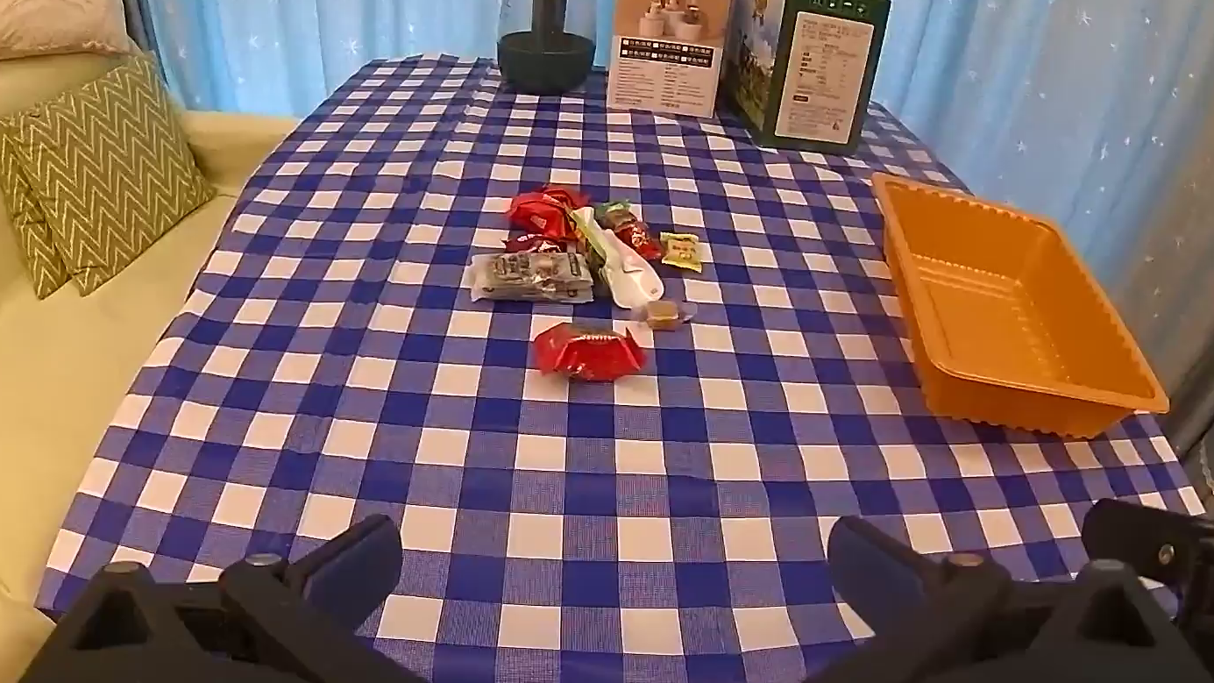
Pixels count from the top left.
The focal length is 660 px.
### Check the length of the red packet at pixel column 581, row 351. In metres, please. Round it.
0.07 m

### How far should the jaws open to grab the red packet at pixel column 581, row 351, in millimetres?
33 mm

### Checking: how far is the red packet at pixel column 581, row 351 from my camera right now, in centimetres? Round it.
40 cm

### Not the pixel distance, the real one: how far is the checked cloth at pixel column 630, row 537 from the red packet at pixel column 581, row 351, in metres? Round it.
0.12 m

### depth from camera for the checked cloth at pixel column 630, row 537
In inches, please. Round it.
13 in

